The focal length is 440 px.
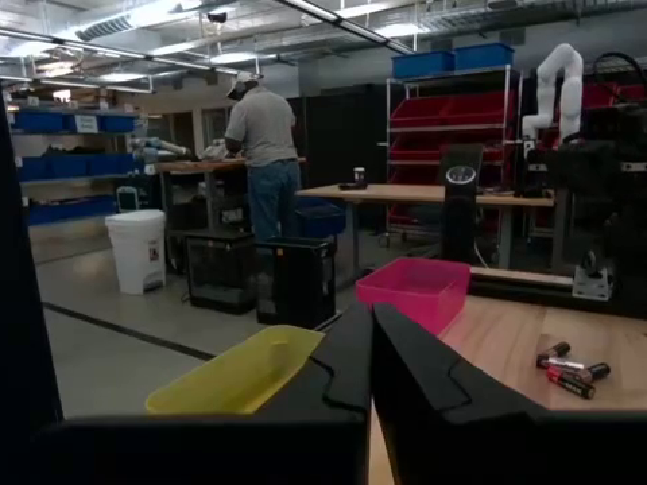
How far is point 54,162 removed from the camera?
15.439ft

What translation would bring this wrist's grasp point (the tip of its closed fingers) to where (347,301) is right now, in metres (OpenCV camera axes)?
(0.153, 0.389, 2.939)

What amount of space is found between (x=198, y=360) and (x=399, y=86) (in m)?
3.30

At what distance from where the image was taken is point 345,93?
443.9 cm

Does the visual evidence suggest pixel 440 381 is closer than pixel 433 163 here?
Yes

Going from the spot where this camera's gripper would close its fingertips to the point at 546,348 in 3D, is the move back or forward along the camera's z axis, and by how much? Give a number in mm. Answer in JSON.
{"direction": "forward", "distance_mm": 442}

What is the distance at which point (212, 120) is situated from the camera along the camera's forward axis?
5.50m

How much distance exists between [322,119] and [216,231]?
1.91m

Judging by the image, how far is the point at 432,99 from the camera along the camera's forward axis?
3949 mm

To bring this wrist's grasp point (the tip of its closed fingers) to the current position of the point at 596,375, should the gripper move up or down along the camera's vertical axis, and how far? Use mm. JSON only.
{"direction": "down", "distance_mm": 126}

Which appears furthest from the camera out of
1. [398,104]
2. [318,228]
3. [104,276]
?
[398,104]

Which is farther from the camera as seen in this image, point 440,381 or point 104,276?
point 104,276

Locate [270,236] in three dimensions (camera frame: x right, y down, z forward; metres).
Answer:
(-0.348, -0.040, 2.885)

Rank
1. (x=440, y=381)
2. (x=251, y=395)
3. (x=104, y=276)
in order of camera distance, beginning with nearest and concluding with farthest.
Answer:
(x=440, y=381) → (x=251, y=395) → (x=104, y=276)

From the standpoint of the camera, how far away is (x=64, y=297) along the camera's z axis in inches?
135.10

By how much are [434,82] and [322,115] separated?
1143 mm

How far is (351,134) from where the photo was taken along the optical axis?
442.4 cm

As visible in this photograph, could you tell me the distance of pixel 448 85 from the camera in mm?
3971

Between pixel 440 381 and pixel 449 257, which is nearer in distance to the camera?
pixel 440 381

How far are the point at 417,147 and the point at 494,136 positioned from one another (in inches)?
27.27

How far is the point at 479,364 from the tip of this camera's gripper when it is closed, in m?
0.46

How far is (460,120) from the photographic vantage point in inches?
148.83

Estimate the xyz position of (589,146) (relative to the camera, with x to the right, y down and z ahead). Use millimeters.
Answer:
(318, -115, 511)

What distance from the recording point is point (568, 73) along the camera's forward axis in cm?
219.8

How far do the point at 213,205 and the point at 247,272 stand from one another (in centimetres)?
95.4

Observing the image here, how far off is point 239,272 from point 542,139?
2.10 meters

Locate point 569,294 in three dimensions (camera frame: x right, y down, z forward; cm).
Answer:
(40.0, 8.4, 69.6)
